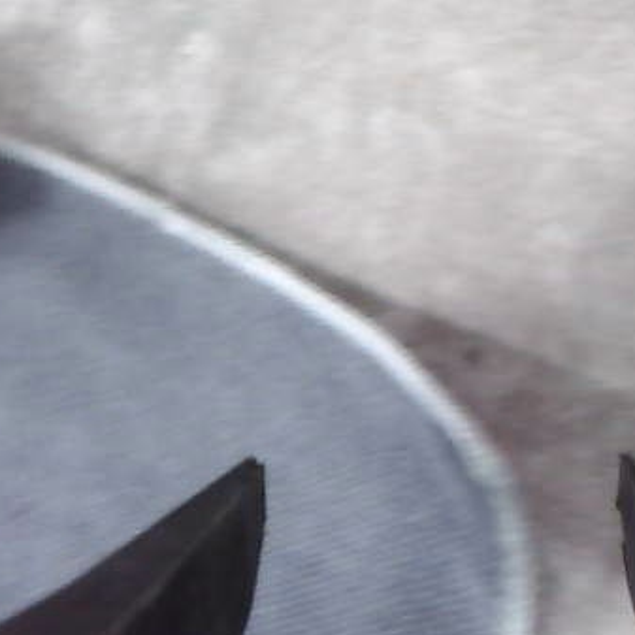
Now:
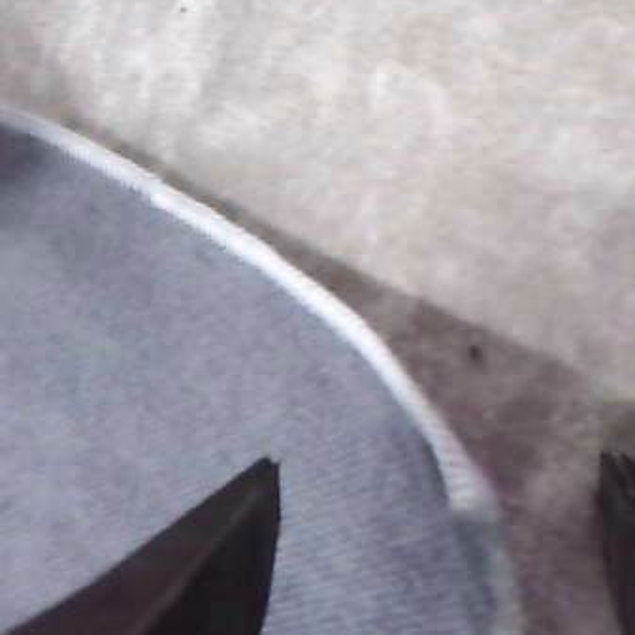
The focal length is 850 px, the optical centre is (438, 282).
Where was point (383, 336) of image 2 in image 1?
[390, 343]
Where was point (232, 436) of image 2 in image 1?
[251, 436]
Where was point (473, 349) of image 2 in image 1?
[471, 352]
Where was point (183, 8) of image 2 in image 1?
[188, 55]
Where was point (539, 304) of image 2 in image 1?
[528, 312]
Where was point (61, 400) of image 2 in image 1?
[77, 413]
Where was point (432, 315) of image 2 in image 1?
[433, 325]
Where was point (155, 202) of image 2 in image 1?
[167, 229]
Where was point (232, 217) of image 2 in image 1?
[244, 242]
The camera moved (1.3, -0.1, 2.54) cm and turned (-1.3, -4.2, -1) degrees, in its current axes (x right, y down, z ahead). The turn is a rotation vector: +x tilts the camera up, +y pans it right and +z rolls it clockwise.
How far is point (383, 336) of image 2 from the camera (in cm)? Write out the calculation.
In image 1: (390, 343)
Lens distortion: small
With the camera's turn undone = (390, 343) rotated by (1.3, 4.2, 1) degrees = (451, 323)
Disparity in x = 451 − 383 = 68 px
Pixels from centre = 451 − 438 = 13 px
Depth = (focal length × move right − pixels from centre × move ahead) / disparity = (850 × 1.3 − 13 × 2.54) / 68 = (1105 − 33.02) / 68 = 1071.98 / 68 = 15.8 cm
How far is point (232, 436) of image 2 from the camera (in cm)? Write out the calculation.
In image 1: (251, 436)
Lens distortion: small
With the camera's turn undone = (251, 436) rotated by (1.3, 4.2, 1) degrees = (314, 412)
Disparity in x = 314 − 232 = 82 px
Pixels from centre = 314 − 438 = -124 px
Depth = (focal length × move right − pixels from centre × move ahead) / disparity = (850 × 1.3 − (-124) × 2.54) / 82 = (1105 − (-314.96)) / 82 = 1419.96 / 82 = 17.3 cm
